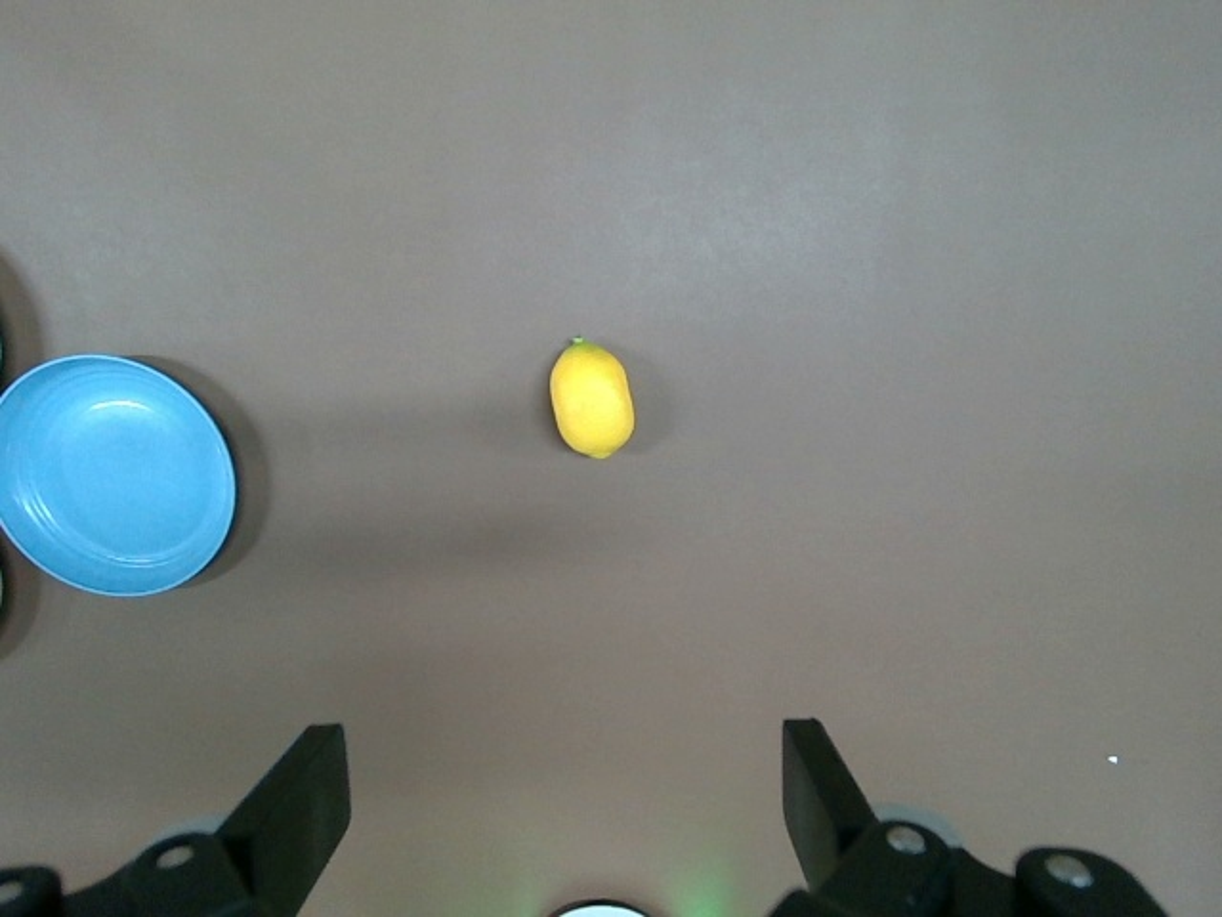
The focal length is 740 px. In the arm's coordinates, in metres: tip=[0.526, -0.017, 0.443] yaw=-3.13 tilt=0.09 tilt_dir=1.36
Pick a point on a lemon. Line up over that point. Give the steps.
Lemon: pixel (592, 400)
Going straight down, the gripper lands at: (605, 434)
Error right in the image ≈ -0.009 m
Error up in the image ≈ 0.026 m
Image right, in the arm's axes = (cos(yaw), sin(yaw)) = (cos(-3.13), sin(-3.13)) = (-1.000, -0.012)
Image up, in the arm's axes = (-sin(yaw), cos(yaw)) = (0.012, -1.000)
Move = error right · image right + error up · image up = -0.009 · (-1.000, -0.012) + 0.026 · (0.012, -1.000) = (0.009, -0.026) m
Goal = tip + move = (0.526, -0.017) + (0.009, -0.026) = (0.535, -0.043) m
Distance to move = √(0.009² + (-0.026)²) = 0.028 m
Lined up to begin with (within 0.02 m)? 0.028 ≥ 0.02, so no
